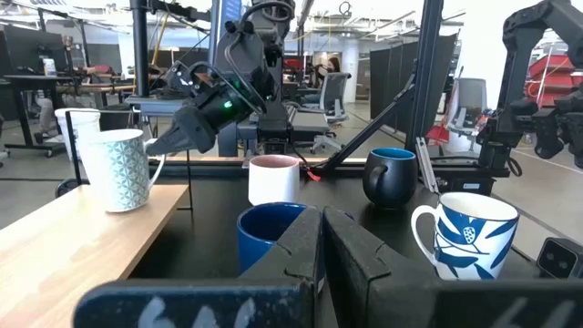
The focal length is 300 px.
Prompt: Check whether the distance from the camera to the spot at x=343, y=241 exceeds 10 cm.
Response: No

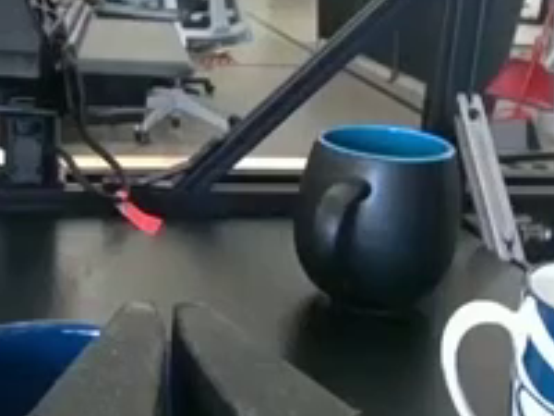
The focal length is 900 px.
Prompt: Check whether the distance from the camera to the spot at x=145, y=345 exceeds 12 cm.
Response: No

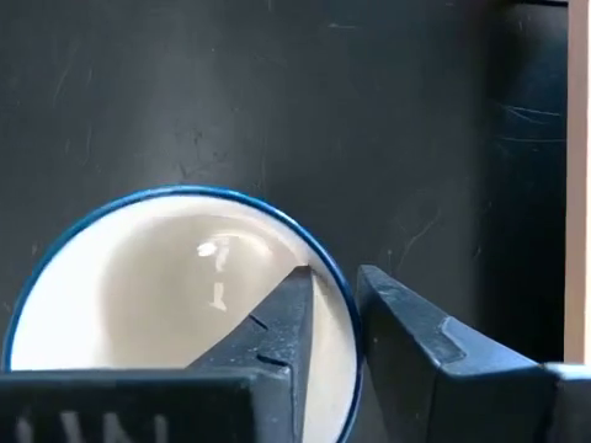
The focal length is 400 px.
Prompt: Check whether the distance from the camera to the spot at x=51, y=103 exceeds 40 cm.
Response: No

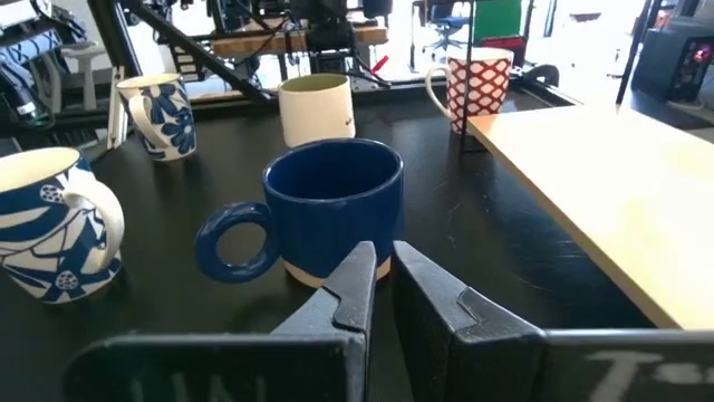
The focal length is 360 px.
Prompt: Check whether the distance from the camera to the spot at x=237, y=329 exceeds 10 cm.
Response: Yes

